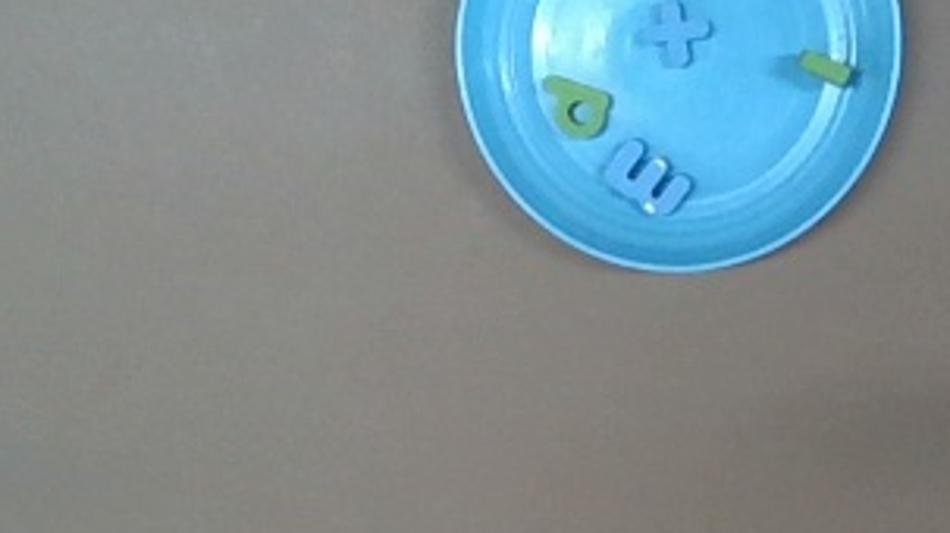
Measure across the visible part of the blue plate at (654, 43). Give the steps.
Actual span ≈ 20.1 cm
Edge pixels: (456, 43), (901, 43)
Span in the image = 901 - 456 = 445 px
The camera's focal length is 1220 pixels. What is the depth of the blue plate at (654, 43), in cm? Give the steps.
Distance = focal length × actual span / span in the image = 1220 × 20.1 / 445 = 55.1 cm
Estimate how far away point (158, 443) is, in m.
0.621
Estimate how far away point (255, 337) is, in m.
0.607
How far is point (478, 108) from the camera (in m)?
0.559
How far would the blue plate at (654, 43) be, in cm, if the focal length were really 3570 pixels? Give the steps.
Distance = focal length × actual span / span in the image = 3570 × 20.1 / 445 = 161.3 cm
